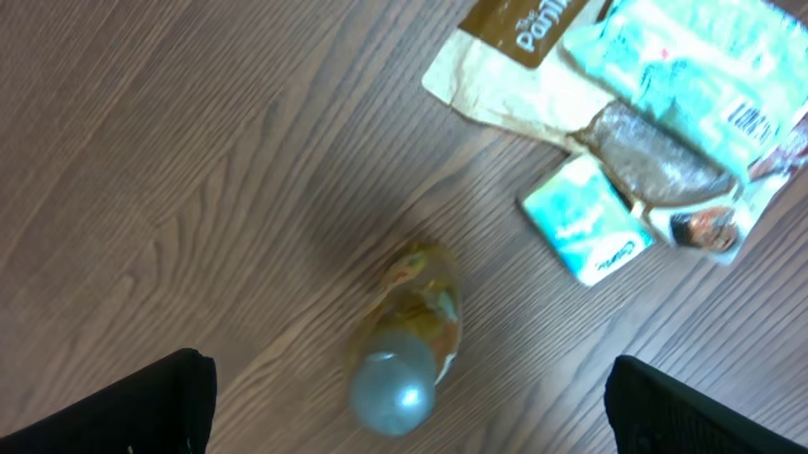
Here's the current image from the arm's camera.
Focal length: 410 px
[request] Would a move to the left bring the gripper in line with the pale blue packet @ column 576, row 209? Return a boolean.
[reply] False
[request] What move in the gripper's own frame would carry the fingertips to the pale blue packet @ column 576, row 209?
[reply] 107 mm to the right / 30 mm down / 164 mm forward
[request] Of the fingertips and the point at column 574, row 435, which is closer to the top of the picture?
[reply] The fingertips
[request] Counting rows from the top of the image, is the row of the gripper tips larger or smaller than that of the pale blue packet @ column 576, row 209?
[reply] Larger
